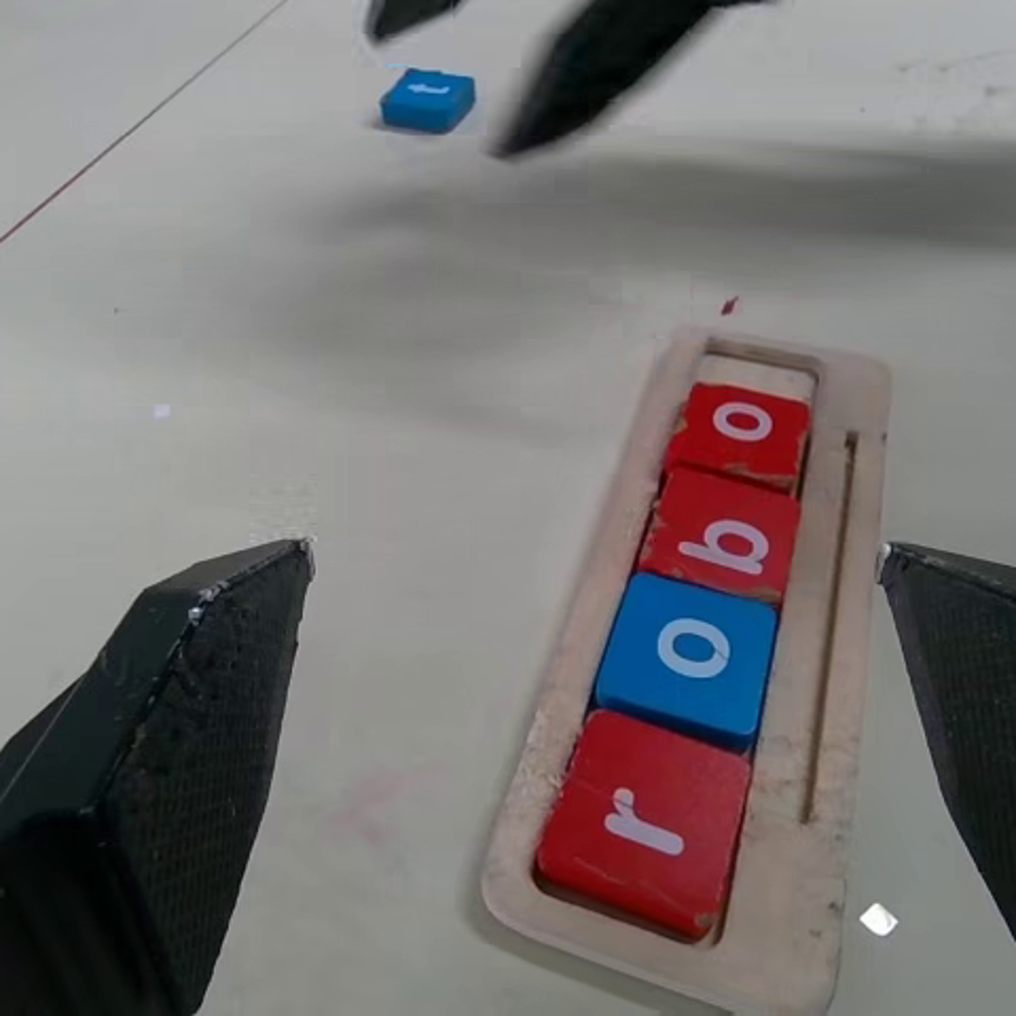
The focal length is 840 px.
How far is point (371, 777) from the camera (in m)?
0.159
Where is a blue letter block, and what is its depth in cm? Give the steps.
Pixel: (426, 100)
Opposite edges: (382, 98), (472, 106)
Size in the image = √((472 − 382)² + (106 − 98)²) = 90 px
True size ≈ 3.7 cm
Depth = focal length × true size / size in the image = 840 × 3.7 / 90 = 34.5 cm
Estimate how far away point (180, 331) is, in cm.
25.1
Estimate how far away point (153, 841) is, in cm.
6.3
